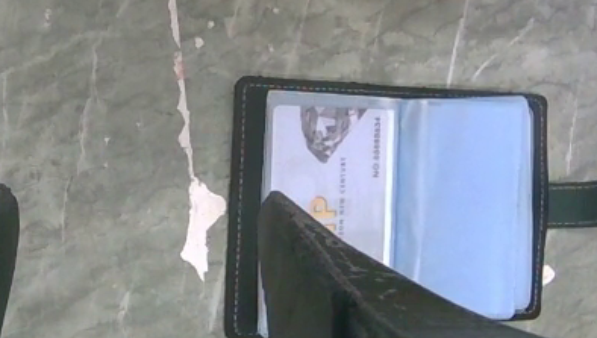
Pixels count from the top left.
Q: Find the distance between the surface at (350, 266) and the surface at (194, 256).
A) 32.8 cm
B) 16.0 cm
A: B)
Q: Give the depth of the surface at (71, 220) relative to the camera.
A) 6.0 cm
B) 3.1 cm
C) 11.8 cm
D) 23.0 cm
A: D)
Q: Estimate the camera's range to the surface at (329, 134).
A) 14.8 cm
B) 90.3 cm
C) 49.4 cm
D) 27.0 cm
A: D)
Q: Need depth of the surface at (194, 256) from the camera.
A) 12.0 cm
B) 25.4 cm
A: B)
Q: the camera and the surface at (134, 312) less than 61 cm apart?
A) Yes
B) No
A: A)
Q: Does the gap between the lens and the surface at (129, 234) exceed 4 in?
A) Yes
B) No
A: A)
